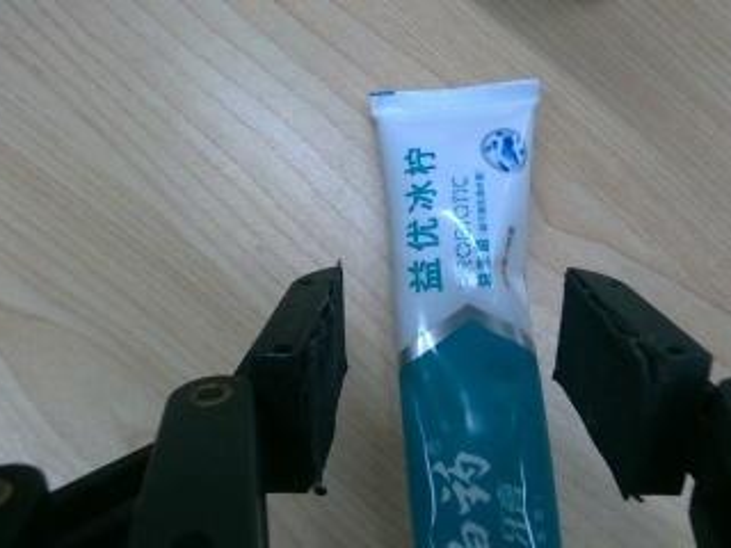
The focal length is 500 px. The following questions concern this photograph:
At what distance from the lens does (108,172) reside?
0.149 m

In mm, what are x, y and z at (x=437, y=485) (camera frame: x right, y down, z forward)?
(16, 48, 111)

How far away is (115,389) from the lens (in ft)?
0.452

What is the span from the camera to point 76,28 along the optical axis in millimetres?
157

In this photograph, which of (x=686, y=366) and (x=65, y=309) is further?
(x=65, y=309)

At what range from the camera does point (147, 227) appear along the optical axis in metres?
0.145

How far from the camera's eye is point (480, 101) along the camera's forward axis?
0.130 meters

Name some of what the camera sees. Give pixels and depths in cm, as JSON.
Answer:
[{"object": "toothpaste tube", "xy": [464, 343], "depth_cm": 11.5}]

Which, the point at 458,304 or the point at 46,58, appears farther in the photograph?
the point at 46,58

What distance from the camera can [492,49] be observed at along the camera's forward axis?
0.147 m

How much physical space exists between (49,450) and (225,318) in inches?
2.19

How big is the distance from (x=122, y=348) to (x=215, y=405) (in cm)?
8.5

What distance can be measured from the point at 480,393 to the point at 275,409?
0.186ft

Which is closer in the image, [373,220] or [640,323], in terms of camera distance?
[640,323]

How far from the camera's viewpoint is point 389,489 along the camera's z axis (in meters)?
0.130

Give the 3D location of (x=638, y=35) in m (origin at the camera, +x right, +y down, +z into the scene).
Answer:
(0.084, -0.074, 0.145)

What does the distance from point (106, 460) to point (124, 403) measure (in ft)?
0.049

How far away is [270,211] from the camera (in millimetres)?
143
